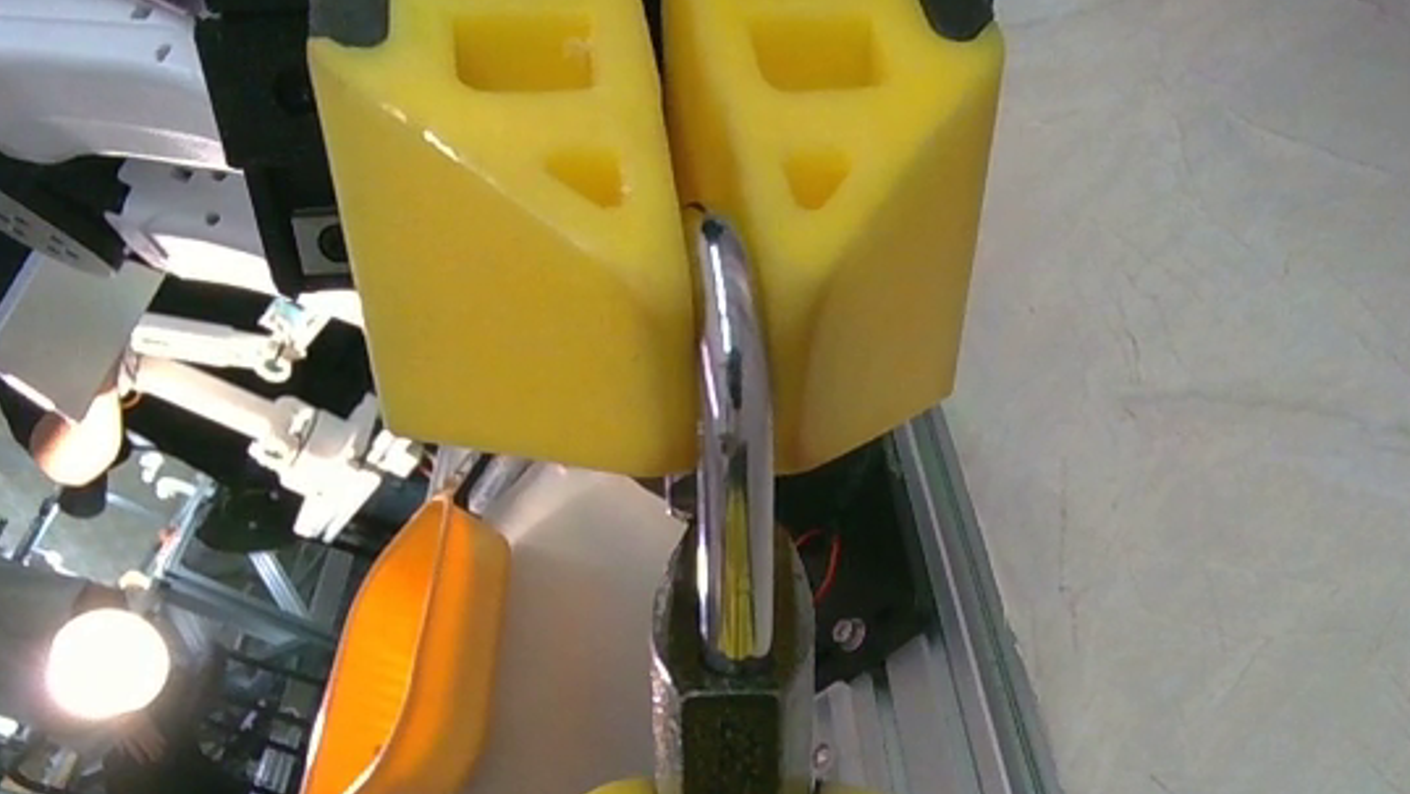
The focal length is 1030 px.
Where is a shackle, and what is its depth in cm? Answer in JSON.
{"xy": [722, 412], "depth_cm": 6.5}
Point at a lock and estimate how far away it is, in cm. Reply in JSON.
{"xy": [732, 790], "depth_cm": 7.5}
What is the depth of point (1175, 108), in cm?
41.9
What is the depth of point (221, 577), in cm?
338.2
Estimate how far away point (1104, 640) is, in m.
0.328
